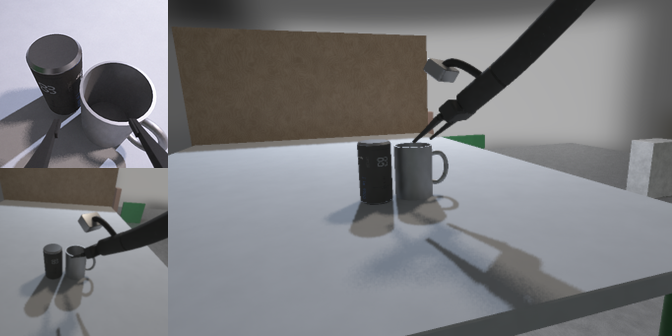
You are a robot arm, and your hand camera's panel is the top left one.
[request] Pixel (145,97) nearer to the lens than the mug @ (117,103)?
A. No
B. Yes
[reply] B
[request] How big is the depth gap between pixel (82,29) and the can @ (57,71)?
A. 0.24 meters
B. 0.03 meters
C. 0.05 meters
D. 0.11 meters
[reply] A
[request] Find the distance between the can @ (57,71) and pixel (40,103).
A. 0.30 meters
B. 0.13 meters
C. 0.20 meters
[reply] B
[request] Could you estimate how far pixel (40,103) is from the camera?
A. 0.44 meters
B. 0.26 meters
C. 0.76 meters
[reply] B
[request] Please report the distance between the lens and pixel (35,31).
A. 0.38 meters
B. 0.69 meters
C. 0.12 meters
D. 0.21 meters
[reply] A
